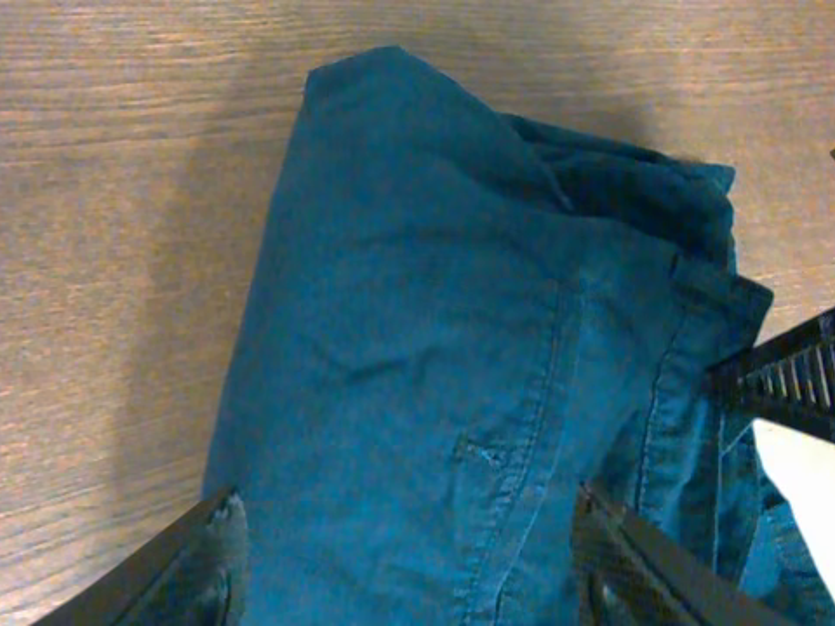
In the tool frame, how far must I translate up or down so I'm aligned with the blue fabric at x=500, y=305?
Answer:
down 3.2cm
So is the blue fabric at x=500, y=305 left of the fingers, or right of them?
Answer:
right
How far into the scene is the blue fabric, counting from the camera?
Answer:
24.5cm
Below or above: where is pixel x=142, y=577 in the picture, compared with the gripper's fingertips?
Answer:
below
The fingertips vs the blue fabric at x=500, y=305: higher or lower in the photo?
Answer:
lower
